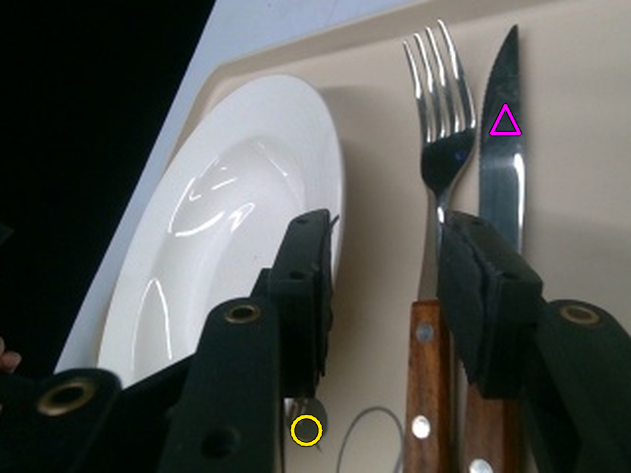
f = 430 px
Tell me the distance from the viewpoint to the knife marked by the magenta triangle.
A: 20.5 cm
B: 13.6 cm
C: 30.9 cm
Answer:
B
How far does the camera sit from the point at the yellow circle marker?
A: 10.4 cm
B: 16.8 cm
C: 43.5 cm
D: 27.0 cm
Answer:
B
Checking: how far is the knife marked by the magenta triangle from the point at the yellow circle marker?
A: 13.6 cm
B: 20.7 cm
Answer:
A
